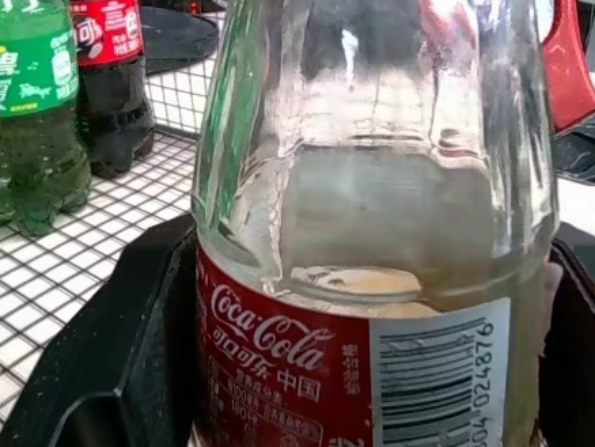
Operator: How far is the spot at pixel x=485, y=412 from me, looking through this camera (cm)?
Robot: 6.5 centimeters, roughly.
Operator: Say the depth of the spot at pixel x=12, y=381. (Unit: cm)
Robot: Roughly 18.3 centimeters.
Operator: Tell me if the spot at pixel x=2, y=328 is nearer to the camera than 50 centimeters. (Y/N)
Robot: Y.
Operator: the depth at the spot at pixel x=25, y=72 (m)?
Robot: About 0.216 meters.
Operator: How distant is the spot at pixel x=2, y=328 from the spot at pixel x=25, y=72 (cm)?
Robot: Just about 10.1 centimeters.
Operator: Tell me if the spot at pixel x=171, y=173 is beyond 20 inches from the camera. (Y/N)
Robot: N.
